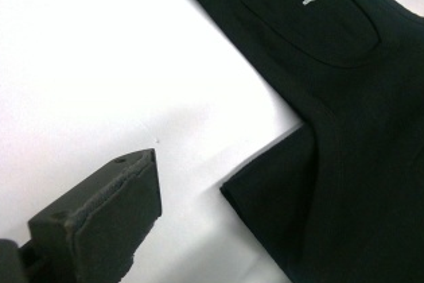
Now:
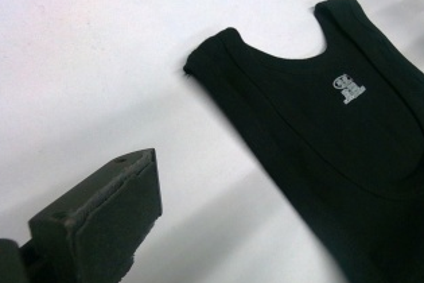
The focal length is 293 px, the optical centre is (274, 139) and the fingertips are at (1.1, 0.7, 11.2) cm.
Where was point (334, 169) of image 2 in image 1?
[289, 44]
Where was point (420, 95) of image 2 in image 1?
[375, 3]
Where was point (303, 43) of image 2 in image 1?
out of view
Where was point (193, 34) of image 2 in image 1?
out of view
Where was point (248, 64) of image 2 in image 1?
out of view
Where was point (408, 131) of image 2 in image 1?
[361, 27]
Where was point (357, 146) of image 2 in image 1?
[312, 32]
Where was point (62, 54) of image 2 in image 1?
out of view
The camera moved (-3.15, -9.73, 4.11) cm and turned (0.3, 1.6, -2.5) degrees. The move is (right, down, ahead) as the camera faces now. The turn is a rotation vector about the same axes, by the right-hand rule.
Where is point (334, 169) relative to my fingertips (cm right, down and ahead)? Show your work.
Match in image 1: (289, 44)
Lens distortion: small
With the camera's turn undone = (289, 44) rotated by (-0.3, -1.6, 2.5) degrees = (285, 46)
Parallax in y = 46 - 169 = -123 px
Pixels from centre = 46 - 139 = -93 px
Depth = (focal length · move down - pixels from centre · move ahead) / parallax = (293 · (-9.73) - (-93) · 4.11) / (-123) = (-2850.89 - (-382.23)) / (-123) = -2468.66 / (-123) = 20.1 cm
Right of the camera = (x - centre x) · depth / focal length = (334 - 274) · 20.1 / 293 = 4.1 cm
Down from the camera = (y - centre y) · depth / focal length = (169 - 139) · 20.1 / 293 = 2.1 cm
From the fingertips = (right, down, depth) - fingertips = (4.1, 2.1, 20.1) - (1.1, 0.7, 11.2) = (3.0, 1.4, 8.9) cm
Between the fingers? no
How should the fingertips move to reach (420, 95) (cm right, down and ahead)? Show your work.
Match in image 1: (375, 3)
Lens distortion: small
With the camera's turn undone = (375, 3) rotated by (-0.3, -1.6, 2.5) degrees = (371, 10)
Parallax in y = 10 - 95 = -85 px
Pixels from centre = 10 - 139 = -129 px
Depth = (focal length · move down - pixels from centre · move ahead) / parallax = (293 · (-9.73) - (-129) · 4.11) / (-85) = (-2850.89 - (-530.19)) / (-85) = -2320.7 / (-85) = 27.3 cm
Right of the camera = (x - centre x) · depth / focal length = (420 - 274) · 27.3 / 293 = 13.6 cm
Down from the camera = (y - centre y) · depth / focal length = (95 - 139) · 27.3 / 293 = -4.1 cm
From the fingertips = (right, down, depth) - fingertips = (13.6, -4.1, 27.3) - (1.1, 0.7, 11.2) = (12.5, -4.8, 16.1) cm
Between the fingers? no
